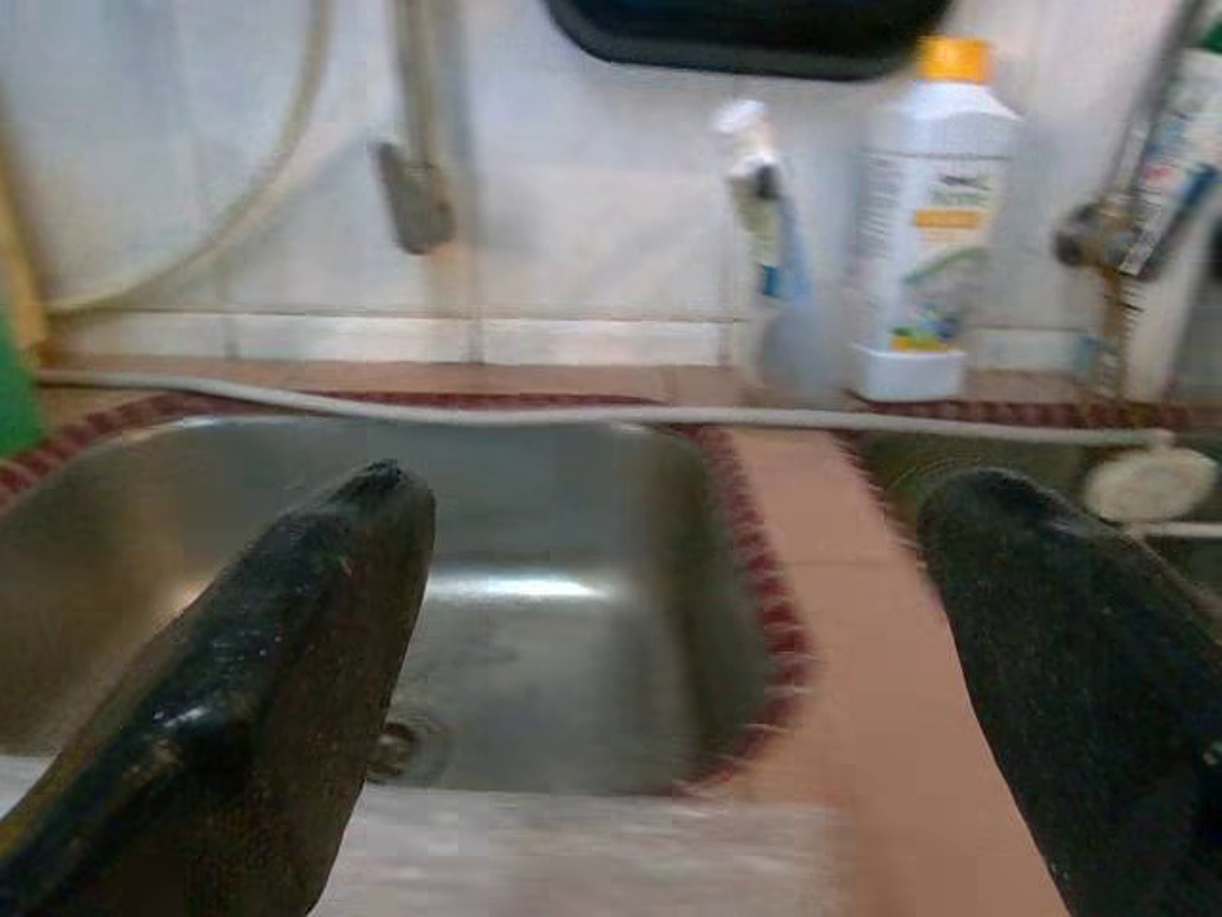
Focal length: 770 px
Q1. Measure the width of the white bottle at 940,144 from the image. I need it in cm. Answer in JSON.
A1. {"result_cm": 8.2}

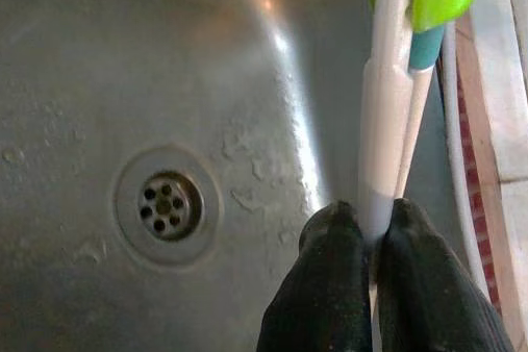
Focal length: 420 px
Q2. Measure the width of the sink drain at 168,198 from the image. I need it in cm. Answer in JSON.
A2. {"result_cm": 8.3}

